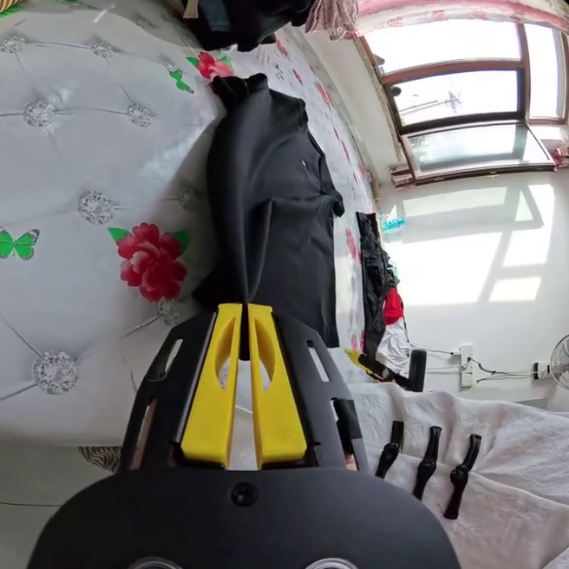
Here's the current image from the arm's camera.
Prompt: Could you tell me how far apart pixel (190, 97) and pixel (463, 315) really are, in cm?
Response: 256

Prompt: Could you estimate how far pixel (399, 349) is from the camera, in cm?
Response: 136

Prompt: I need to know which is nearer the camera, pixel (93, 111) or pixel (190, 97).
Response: pixel (93, 111)

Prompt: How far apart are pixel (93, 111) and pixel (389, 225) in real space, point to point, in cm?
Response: 272

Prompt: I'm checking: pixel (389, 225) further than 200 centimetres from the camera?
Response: yes

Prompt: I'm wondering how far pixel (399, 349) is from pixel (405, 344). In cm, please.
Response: 9

